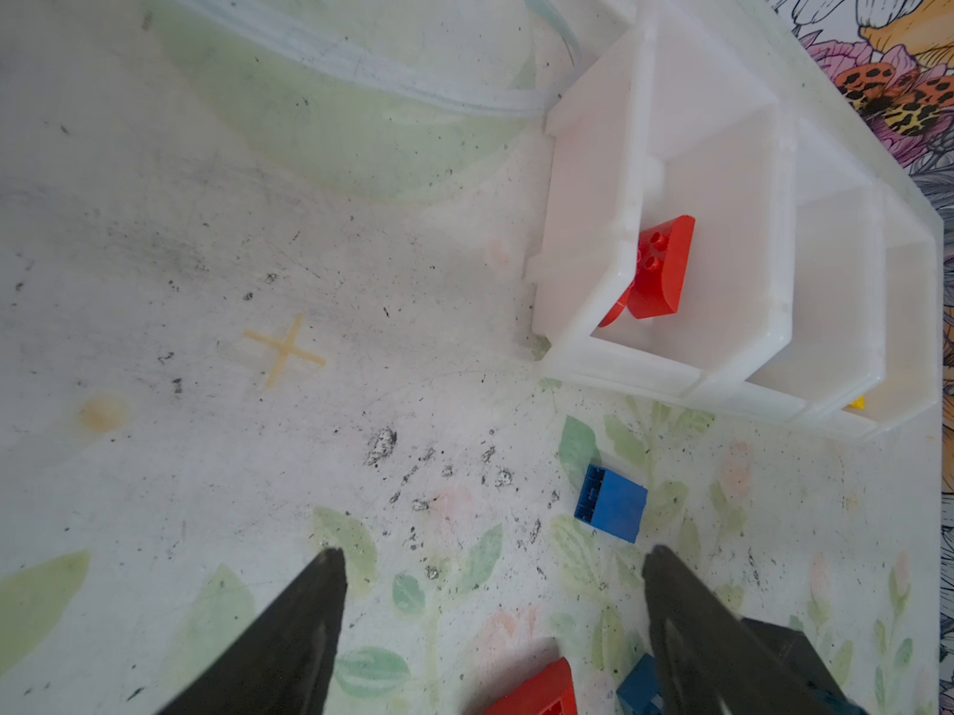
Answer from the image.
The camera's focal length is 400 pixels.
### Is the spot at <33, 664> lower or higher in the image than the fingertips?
lower

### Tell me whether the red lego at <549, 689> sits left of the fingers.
no

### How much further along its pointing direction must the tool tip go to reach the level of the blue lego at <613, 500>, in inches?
4.2

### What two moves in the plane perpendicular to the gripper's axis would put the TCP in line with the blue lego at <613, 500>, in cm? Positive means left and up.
-6.6, -9.1

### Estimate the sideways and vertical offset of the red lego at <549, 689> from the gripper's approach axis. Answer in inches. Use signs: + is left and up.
-1.0, -5.9

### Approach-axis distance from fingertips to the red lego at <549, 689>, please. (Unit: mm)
46

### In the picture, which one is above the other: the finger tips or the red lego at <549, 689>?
the finger tips

